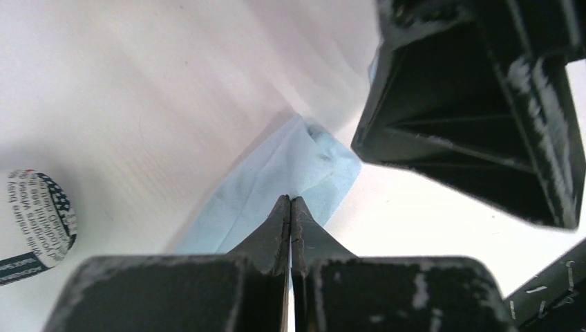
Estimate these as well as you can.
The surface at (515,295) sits 19.0 centimeters from the camera.
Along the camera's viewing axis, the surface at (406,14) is 6.2 centimeters out.
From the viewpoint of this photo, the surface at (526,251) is 17.5 centimeters away.
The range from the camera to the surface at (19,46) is 18.0 centimeters.
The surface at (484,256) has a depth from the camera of 17.6 centimeters.
